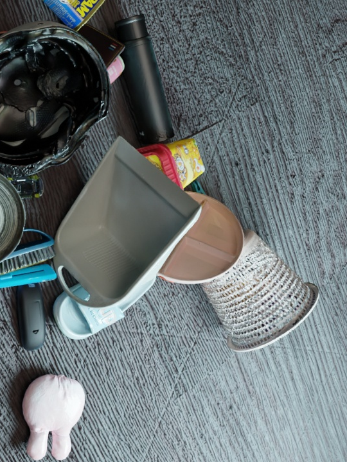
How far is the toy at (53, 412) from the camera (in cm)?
110.7
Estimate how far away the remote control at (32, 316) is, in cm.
109.7
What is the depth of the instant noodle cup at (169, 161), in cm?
119.4
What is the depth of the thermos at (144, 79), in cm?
117.3
